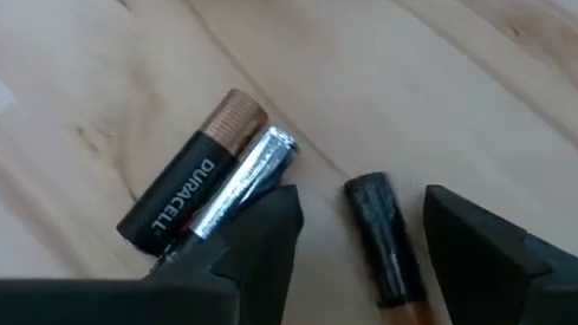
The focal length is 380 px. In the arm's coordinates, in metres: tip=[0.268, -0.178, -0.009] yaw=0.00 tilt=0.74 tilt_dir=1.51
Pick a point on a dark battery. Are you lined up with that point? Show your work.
Dark battery: pixel (378, 236)
Going straight down, the gripper lands at: (357, 202)
Gap right in the picture ≈ 0.005 m
Gap up in the picture ≈ -0.010 m
Picture right, in the arm's axes = (cos(yaw), sin(yaw)) = (cos(0.00), sin(0.00)) = (1.000, 0.000)
Picture up, in the arm's axes = (-sin(yaw), cos(yaw)) = (0.000, 1.000)
Move = gap right · picture right + gap up · picture up = 0.005 · (1.000, 0.000) + (-0.010) · (0.000, 1.000) = (0.005, -0.010) m
New position = tip + move = (0.268, -0.178) + (0.005, -0.010) = (0.273, -0.188) m
Length of the move = √(0.005² + (-0.010)²) = 0.011 m
Lined up (within 0.02 m)? 0.011 < 0.02, so yes
